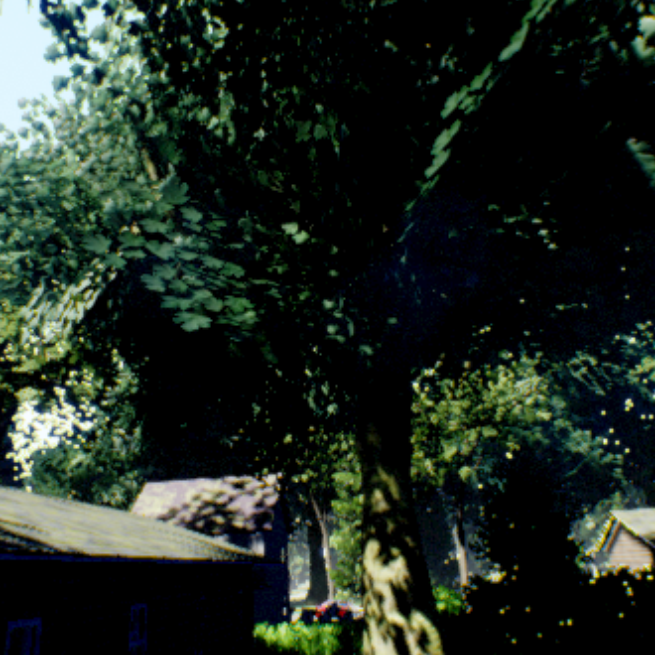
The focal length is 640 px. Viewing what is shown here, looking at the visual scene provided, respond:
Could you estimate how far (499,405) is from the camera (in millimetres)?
53170

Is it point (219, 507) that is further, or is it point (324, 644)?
point (219, 507)

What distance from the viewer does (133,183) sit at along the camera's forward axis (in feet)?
51.4

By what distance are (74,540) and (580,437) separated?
2989 inches

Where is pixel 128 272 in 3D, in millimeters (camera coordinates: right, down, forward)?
(-4770, -1338, 14687)

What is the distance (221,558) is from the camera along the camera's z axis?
58.8ft

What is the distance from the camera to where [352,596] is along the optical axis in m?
77.2

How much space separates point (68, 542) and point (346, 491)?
2842 inches

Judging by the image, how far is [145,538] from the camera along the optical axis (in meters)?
16.4

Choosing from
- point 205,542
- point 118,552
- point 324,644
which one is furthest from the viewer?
point 324,644

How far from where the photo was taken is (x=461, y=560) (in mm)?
55823

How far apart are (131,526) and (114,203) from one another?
32.9 feet

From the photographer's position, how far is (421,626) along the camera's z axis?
15.6 meters

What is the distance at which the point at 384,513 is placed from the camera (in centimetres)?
1659

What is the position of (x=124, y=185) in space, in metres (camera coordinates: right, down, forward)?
(-5.15, -3.60, 15.37)

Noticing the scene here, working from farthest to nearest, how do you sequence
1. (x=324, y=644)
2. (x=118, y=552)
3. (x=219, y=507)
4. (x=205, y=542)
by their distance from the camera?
(x=219, y=507)
(x=324, y=644)
(x=205, y=542)
(x=118, y=552)

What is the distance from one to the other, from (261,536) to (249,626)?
20518 mm

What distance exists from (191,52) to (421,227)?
464 cm

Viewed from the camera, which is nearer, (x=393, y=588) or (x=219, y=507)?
(x=393, y=588)

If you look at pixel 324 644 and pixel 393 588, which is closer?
pixel 393 588

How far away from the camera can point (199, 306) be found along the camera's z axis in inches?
569

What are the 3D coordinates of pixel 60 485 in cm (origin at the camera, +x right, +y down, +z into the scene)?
(-3315, 1909, 7817)

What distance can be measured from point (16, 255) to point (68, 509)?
290 inches
